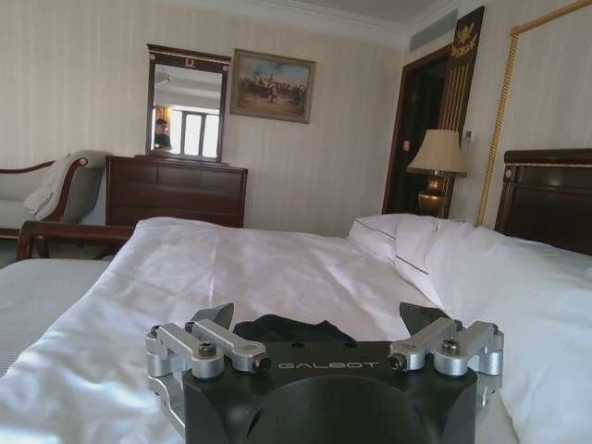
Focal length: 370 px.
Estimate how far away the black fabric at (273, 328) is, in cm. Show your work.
Physical size ≈ 18.8 cm
Edge pixels: (235, 328), (336, 328)
Size in the image = 336 - 235 = 101 px
Depth = focal length · physical size / size in the image = 370 · 18.8 / 101 = 68.9 cm
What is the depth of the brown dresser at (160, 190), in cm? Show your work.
Physical size ≈ 113.1 cm
Edge pixels: (108, 190), (246, 192)
Size in the image = √((246 - 108)² + (192 - 190)²) = 138 px
Depth = focal length · physical size / size in the image = 370 · 113.1 / 138 = 303.2 cm
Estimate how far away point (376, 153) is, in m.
3.932
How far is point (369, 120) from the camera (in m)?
3.851
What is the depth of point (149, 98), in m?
3.296
